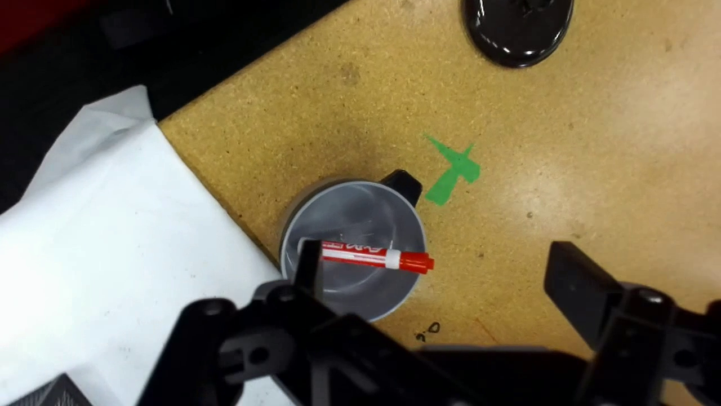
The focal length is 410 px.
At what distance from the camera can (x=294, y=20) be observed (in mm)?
986

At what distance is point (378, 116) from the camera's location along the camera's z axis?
15.17 inches

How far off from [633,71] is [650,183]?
137 mm

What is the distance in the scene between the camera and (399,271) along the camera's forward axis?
39.1cm

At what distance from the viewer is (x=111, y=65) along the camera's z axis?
0.888m

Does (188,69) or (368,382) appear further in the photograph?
(188,69)

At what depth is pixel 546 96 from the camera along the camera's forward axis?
433 mm

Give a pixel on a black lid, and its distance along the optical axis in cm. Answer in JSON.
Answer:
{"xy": [519, 28], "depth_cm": 39.4}

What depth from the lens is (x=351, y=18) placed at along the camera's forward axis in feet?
1.185

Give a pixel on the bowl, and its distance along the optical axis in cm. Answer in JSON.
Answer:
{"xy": [355, 211], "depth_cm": 39.2}

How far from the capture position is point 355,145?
15.14 inches

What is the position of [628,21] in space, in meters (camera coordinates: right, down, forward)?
(0.288, -0.197, 0.444)

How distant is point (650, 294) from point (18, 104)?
1.108 meters

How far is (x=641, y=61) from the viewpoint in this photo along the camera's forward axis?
0.459 metres

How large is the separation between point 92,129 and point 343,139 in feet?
2.381

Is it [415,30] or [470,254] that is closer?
[415,30]

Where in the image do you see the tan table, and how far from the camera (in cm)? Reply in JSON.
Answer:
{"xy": [519, 146], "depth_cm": 43.6}

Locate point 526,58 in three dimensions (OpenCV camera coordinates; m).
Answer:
(0.163, -0.144, 0.405)

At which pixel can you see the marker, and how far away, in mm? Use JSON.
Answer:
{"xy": [361, 254], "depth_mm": 350}

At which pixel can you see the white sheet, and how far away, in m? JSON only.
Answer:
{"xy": [129, 242], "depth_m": 0.344}

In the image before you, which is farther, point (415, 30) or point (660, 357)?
point (415, 30)

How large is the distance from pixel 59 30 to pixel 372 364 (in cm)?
105.9
